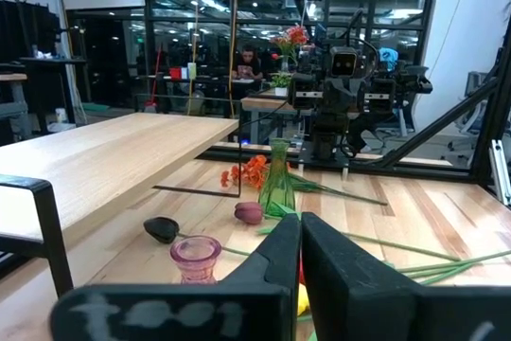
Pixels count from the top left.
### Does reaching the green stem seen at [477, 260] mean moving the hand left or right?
It's right for the green stem seen at [477, 260].

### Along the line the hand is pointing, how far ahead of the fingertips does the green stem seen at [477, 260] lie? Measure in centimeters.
That'd be 26.4 cm.

